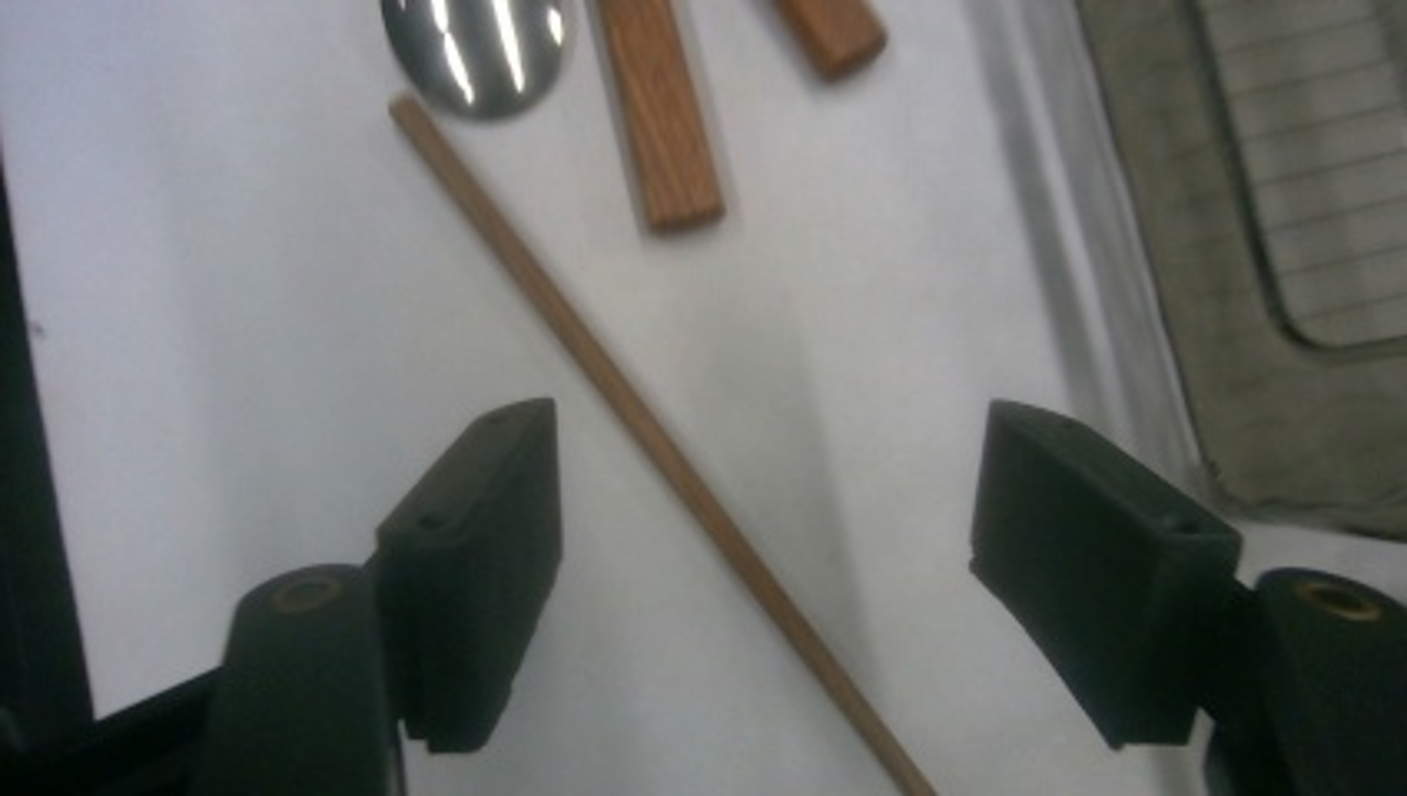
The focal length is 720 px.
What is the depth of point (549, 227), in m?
0.156
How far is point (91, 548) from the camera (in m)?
0.150
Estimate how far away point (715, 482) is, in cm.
15.4
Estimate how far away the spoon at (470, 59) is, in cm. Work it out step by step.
Real span: about 3.5 cm
Endpoints: (399, 59), (559, 59)
Span in the image = 559 - 399 = 160 px
Distance from the camera = focal length * real span / span in the image = 720 * 3.5 / 160 = 15.8 cm
